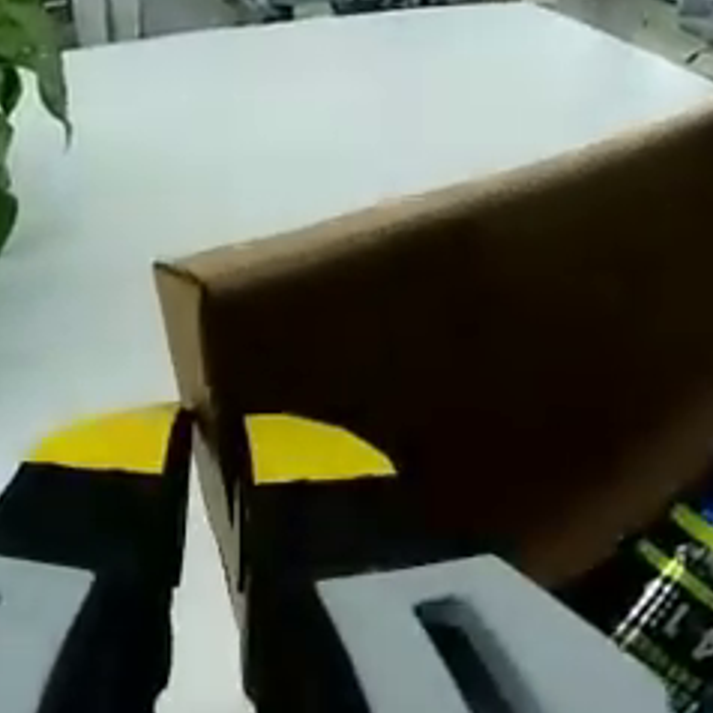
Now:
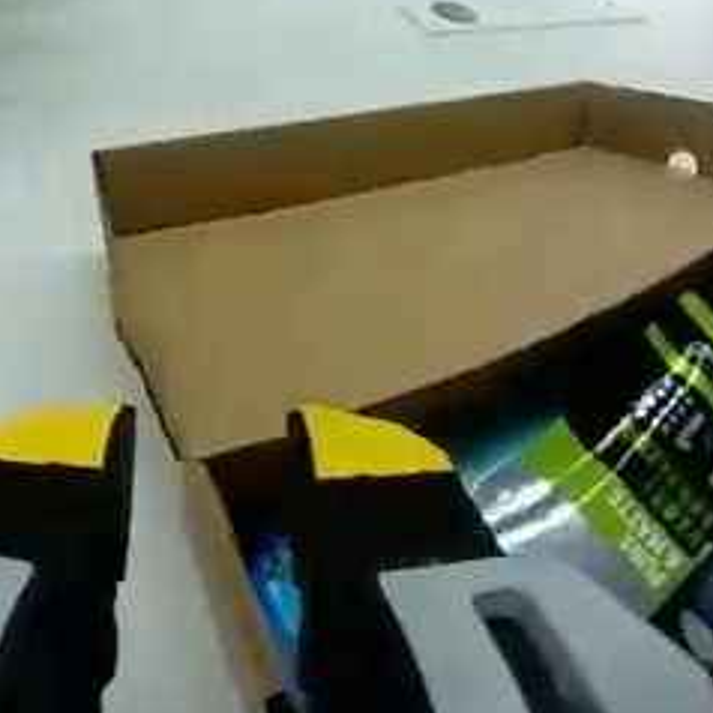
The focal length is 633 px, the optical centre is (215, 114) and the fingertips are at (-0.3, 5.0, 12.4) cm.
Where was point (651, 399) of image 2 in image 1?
[643, 601]
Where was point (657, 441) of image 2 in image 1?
[647, 634]
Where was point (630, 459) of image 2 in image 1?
[627, 647]
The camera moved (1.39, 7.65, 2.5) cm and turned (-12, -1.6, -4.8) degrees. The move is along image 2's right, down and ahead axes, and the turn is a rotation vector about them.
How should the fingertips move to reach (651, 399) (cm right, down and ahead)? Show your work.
Match in image 1: (643, 601)
Lens distortion: too large to triangulate
Estimated depth: about 16.2 cm
Right of the camera: about 14.9 cm
Down from the camera: about 9.7 cm
Offset = (right, down, depth) - fingertips = (14.9, 9.7, 16.2) - (-0.3, 5.0, 12.4) = (15.2, 4.7, 3.8) cm
Between the fingers? no
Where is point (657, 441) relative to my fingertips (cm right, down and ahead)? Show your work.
Match in image 1: (647, 634)
Lens distortion: too large to triangulate
Estimated depth: about 15.0 cm
Right of the camera: about 14.6 cm
Down from the camera: about 10.8 cm
Offset = (right, down, depth) - fingertips = (14.6, 10.8, 15.0) - (-0.3, 5.0, 12.4) = (14.9, 5.8, 2.6) cm
Between the fingers? no
